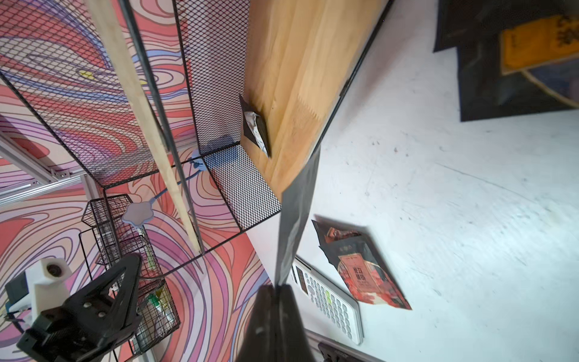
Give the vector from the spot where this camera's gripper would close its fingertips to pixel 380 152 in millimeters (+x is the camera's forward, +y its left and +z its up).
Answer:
(88, -89, 75)

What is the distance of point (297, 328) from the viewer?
0.064 m

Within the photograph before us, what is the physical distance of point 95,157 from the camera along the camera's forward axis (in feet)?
2.203

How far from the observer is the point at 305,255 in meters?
0.388

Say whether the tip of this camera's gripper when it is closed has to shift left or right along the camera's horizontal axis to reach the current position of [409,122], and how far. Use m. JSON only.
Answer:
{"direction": "right", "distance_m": 0.097}

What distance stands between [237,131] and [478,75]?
33.8 cm

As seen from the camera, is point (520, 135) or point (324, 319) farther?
point (324, 319)

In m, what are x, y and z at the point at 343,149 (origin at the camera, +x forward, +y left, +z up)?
(0.217, -0.067, 0.032)

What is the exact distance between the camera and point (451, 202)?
0.495 feet

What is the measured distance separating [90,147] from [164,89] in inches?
12.10

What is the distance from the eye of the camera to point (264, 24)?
0.233m

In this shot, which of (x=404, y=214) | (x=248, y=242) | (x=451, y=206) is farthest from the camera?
(x=248, y=242)

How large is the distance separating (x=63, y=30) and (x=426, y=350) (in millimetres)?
749

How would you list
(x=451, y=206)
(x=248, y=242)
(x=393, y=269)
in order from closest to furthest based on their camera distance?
(x=451, y=206) → (x=393, y=269) → (x=248, y=242)

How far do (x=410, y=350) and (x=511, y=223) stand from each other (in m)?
0.199

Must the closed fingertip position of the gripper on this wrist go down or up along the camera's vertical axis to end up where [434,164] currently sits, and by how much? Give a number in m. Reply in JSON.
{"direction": "up", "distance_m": 0.062}

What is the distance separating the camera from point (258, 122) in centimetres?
29.5

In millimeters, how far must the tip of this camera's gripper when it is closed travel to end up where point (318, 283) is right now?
285

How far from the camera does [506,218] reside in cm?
12.9

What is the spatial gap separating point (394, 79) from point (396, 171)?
0.228 feet

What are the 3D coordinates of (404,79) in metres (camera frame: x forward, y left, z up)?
(0.147, -0.089, 0.069)

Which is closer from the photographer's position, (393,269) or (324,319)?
(393,269)

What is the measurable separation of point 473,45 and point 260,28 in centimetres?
21.0

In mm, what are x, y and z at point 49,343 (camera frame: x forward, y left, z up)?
(211, 242, -159)

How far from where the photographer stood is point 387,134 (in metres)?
0.172

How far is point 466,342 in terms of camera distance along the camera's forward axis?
0.587ft

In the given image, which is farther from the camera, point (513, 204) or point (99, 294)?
point (99, 294)
